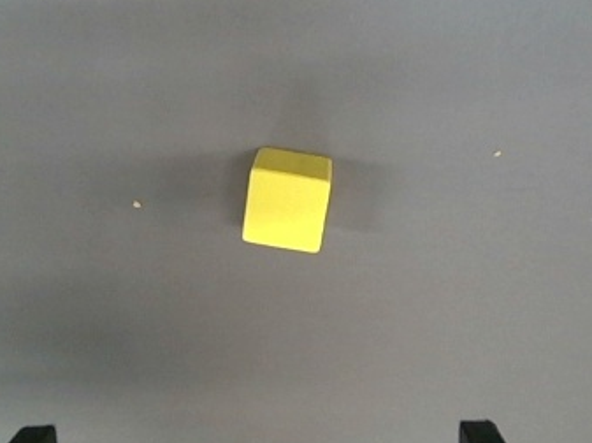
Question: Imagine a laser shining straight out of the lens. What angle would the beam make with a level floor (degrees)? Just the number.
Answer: 66

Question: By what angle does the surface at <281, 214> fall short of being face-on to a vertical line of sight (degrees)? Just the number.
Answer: 3

